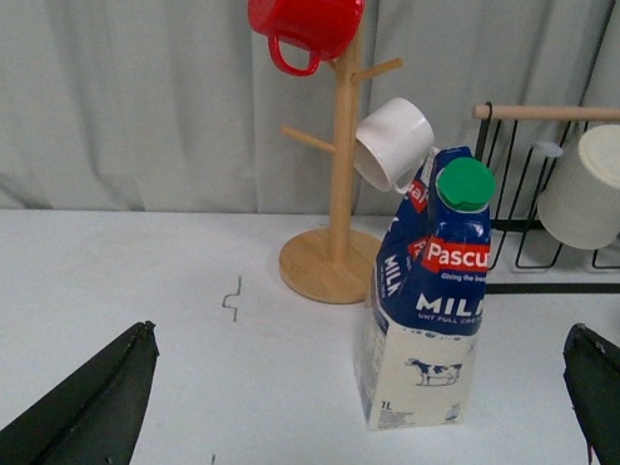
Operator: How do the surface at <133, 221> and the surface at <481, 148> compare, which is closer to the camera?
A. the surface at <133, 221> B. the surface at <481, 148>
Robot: B
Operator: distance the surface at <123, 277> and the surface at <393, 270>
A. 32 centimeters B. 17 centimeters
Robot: A
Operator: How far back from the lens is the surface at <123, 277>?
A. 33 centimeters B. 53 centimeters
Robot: B
